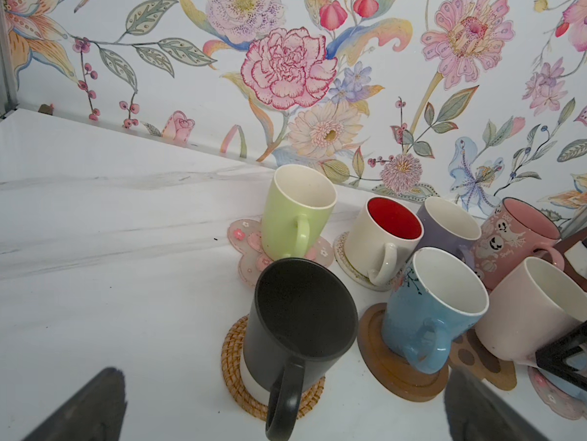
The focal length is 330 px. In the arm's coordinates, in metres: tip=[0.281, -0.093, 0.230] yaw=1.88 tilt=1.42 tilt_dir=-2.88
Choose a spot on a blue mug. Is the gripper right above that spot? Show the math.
Blue mug: at (430, 311)
Where the gripper would land: below the image
Offset right in the image ≈ 0.187 m
Offset up in the image ≈ 0.151 m
Image right, in the arm's axes = (cos(yaw), sin(yaw)) = (cos(1.88), sin(1.88)) = (-0.304, 0.953)
Image up, in the arm's axes = (-sin(yaw), cos(yaw)) = (-0.953, -0.304)
Move = offset right × image right + offset up × image up = 0.187 × (-0.304, 0.953) + 0.151 × (-0.953, -0.304) = (-0.201, 0.132) m
New position = tip + move = (0.281, -0.093) + (-0.201, 0.132) = (0.080, 0.039) m
Distance to move = √((-0.201)² + 0.132²) = 0.240 m
Lined up (within 0.02 m)? 0.240 ≥ 0.02, so no
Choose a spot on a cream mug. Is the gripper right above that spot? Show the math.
Cream mug: at (533, 316)
Where the gripper would land: below the image
Offset right in the image ≈ 0.306 m
Offset up in the image ≈ 0.160 m
Image right, in the arm's axes = (cos(yaw), sin(yaw)) = (cos(1.88), sin(1.88)) = (-0.304, 0.953)
Image up, in the arm's axes = (-sin(yaw), cos(yaw)) = (-0.953, -0.304)
Move = offset right × image right + offset up × image up = 0.306 × (-0.304, 0.953) + 0.160 × (-0.953, -0.304) = (-0.246, 0.243) m
New position = tip + move = (0.281, -0.093) + (-0.246, 0.243) = (0.035, 0.150) m
Distance to move = √((-0.246)² + 0.243²) = 0.346 m
Lined up (within 0.02 m)? 0.346 ≥ 0.02, so no
